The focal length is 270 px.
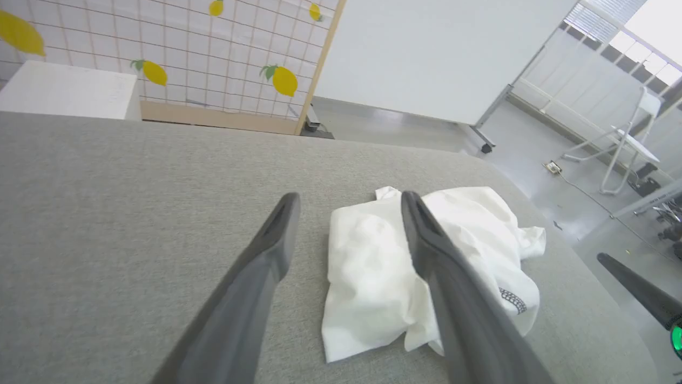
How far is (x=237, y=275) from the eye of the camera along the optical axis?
2.94 inches

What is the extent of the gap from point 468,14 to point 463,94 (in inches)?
16.74

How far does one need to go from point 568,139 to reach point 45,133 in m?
3.71

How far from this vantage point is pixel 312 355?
187 mm

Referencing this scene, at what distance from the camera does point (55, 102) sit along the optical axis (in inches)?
19.82

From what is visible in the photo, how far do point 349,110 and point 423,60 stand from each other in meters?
0.39

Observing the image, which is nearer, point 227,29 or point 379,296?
point 379,296

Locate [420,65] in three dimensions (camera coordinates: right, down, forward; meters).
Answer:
(0.352, -0.560, 1.148)

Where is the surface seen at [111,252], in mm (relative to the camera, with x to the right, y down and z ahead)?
(-158, 42, 178)

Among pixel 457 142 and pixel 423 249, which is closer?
pixel 423 249

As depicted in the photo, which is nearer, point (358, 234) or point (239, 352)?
point (239, 352)

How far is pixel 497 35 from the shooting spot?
114.7 centimetres

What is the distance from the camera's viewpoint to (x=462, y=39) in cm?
110.7

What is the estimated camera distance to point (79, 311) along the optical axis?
0.15 meters

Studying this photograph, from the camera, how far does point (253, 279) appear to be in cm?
7.6

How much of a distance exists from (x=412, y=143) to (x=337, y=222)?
1.17 metres

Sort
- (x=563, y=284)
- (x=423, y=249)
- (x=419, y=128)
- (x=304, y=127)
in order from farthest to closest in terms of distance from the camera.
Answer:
1. (x=419, y=128)
2. (x=304, y=127)
3. (x=563, y=284)
4. (x=423, y=249)

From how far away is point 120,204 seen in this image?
0.20m

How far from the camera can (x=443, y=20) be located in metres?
1.01

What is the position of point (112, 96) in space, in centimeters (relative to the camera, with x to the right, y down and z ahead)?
(-51.8, -21.5, 57.3)

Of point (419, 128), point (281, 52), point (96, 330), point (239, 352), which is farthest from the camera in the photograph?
point (419, 128)

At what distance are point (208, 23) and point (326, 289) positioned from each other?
0.70 m

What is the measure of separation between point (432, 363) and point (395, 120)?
4.327 ft
